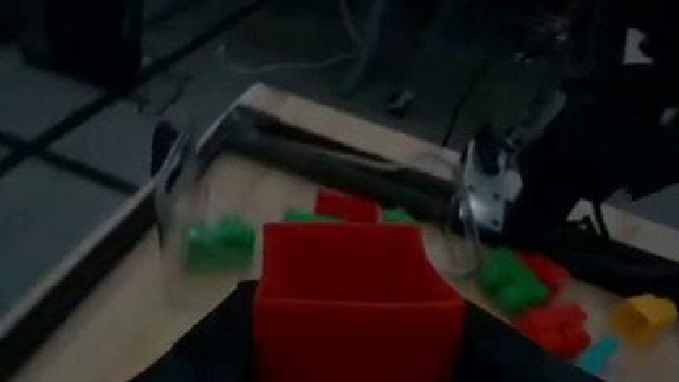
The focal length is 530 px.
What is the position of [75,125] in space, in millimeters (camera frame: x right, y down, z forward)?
(-1043, -260, 2005)

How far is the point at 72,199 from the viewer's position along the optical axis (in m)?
1.680

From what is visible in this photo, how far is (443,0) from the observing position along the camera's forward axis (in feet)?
8.436

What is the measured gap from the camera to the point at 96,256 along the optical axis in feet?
1.420

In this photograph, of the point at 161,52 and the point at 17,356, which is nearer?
the point at 17,356

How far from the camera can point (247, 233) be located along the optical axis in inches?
18.64

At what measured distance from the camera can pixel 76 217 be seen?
1623 millimetres

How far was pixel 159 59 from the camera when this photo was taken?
101.57 inches

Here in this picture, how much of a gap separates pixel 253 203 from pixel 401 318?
1.610 ft

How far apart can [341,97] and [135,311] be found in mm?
2312

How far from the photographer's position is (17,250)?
1458mm

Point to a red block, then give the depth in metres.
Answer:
(354, 335), 0.079 metres

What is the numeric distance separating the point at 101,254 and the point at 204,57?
95.68 inches

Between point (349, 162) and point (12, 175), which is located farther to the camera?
point (12, 175)

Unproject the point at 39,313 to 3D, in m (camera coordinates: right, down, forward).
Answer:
(-0.226, 0.092, 0.373)

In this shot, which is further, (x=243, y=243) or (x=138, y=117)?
(x=138, y=117)

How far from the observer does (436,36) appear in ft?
9.732

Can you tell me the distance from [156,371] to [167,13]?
3317 millimetres
